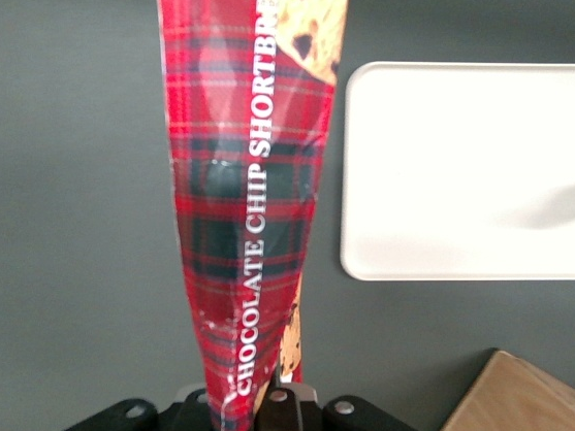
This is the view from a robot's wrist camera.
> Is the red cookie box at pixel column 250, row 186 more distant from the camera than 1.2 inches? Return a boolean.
true
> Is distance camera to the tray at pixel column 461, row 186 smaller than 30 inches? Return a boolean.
true
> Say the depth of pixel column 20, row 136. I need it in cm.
47.8
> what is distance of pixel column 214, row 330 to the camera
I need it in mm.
80
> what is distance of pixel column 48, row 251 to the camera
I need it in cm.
50.3
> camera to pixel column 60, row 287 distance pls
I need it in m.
0.512
